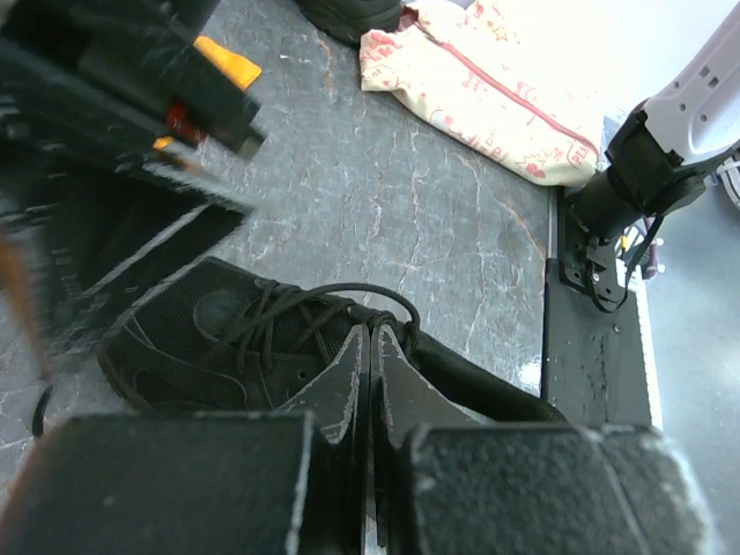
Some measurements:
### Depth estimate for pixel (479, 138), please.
482 mm.

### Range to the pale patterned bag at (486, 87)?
507 mm.

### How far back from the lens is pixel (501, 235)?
453 mm.

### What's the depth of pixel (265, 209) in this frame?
358 mm.

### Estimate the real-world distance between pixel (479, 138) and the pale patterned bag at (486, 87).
71 mm.

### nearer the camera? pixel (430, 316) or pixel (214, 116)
Pixel (214, 116).

